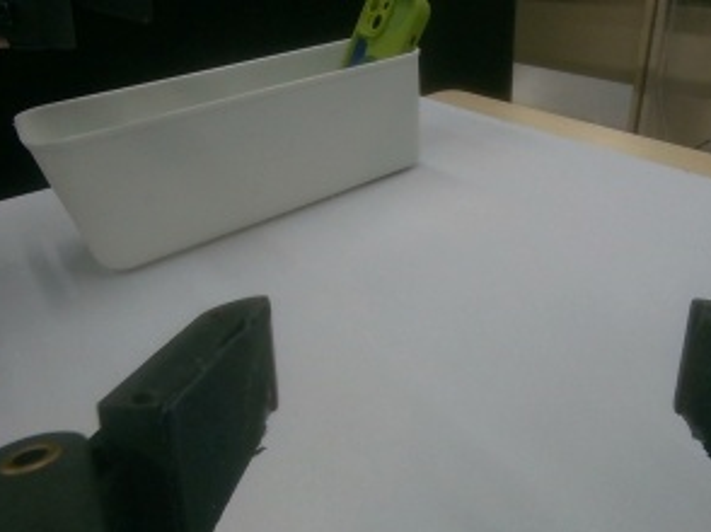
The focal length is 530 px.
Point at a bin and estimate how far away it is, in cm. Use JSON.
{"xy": [230, 151], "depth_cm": 35.2}
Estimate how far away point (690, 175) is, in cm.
41.3
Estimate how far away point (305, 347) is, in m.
0.281
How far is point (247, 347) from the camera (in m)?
0.083
